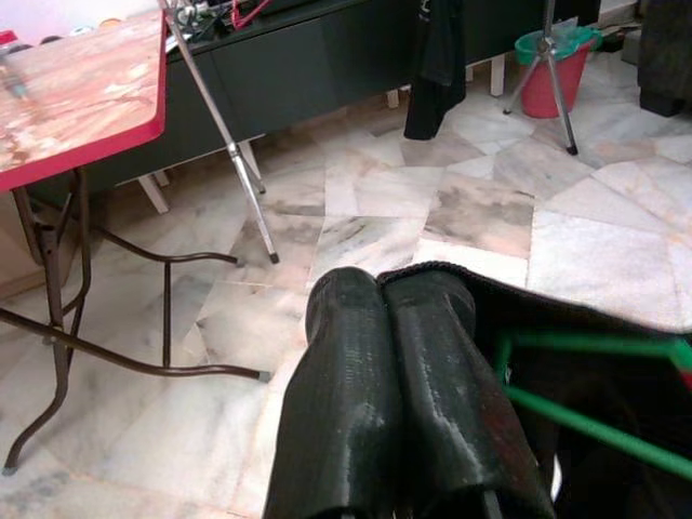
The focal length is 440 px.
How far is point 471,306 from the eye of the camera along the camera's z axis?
0.289ft

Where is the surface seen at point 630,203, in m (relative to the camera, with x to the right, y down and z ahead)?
(0.782, -0.146, 1.215)

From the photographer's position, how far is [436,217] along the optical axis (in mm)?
1336

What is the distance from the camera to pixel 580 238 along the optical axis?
1156 mm

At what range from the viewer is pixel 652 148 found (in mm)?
1377

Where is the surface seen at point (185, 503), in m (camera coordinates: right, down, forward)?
(-0.324, 0.487, 0.857)

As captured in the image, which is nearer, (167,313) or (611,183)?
(167,313)

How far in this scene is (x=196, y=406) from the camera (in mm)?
1016

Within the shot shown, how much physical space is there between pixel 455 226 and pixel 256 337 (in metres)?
0.65

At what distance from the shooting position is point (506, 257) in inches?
45.52

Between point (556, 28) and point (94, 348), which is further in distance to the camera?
point (556, 28)

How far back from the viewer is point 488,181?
1.42 m

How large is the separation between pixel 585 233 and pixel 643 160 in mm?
404

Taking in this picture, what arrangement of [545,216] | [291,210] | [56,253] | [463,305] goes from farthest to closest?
[291,210] > [545,216] > [56,253] > [463,305]

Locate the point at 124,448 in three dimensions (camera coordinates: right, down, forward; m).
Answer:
(-0.502, 0.428, 0.971)

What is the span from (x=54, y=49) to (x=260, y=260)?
725 mm

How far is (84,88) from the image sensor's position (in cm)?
59.0

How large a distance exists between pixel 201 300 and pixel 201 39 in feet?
2.65

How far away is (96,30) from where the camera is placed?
92.9 centimetres

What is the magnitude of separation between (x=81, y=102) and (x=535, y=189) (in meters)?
1.20

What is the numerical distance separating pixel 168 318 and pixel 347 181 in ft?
2.66

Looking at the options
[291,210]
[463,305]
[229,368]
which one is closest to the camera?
[463,305]

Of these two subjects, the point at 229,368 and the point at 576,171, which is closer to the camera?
the point at 229,368
